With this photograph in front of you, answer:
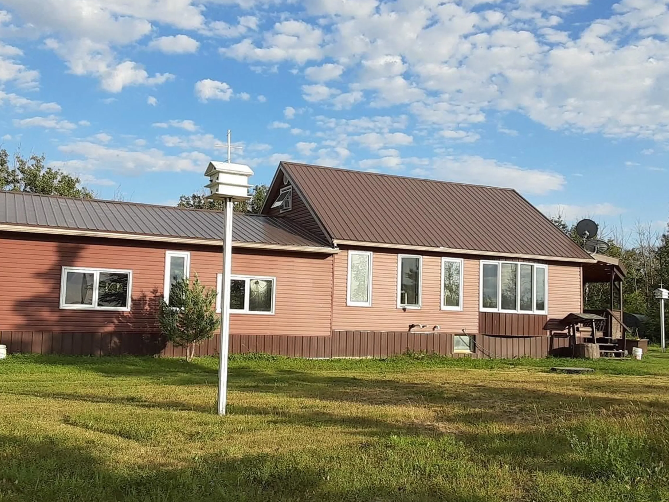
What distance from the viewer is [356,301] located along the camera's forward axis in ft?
67.4

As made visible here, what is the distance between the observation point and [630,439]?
642 cm

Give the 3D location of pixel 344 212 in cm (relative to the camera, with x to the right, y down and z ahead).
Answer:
(33, -124, 2178)

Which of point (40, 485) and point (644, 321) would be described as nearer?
point (40, 485)

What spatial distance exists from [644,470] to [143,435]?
15.9ft

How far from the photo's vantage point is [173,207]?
69.3ft

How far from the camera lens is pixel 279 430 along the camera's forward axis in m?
7.59

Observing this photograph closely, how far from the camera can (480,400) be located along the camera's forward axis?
10.4m

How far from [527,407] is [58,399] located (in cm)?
677

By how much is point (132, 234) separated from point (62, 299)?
7.67 ft

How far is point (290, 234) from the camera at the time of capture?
20.3 meters

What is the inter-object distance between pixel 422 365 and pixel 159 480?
539 inches

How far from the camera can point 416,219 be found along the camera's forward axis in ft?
75.0

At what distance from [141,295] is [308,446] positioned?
469 inches

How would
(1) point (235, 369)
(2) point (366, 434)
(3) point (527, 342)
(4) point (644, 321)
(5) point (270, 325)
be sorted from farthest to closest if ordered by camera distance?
1. (4) point (644, 321)
2. (3) point (527, 342)
3. (5) point (270, 325)
4. (1) point (235, 369)
5. (2) point (366, 434)

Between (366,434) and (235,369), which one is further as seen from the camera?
(235,369)

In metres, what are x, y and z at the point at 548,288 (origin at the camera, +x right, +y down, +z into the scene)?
(7.42, 1.30, 23.48)

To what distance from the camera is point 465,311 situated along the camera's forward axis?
22.1m

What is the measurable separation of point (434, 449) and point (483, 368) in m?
11.9

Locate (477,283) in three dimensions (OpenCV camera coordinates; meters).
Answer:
(4.72, 1.07, 22.39)

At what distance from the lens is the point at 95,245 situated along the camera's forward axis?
1706 centimetres

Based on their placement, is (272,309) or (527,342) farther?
(527,342)

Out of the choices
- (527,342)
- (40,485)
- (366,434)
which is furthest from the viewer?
(527,342)
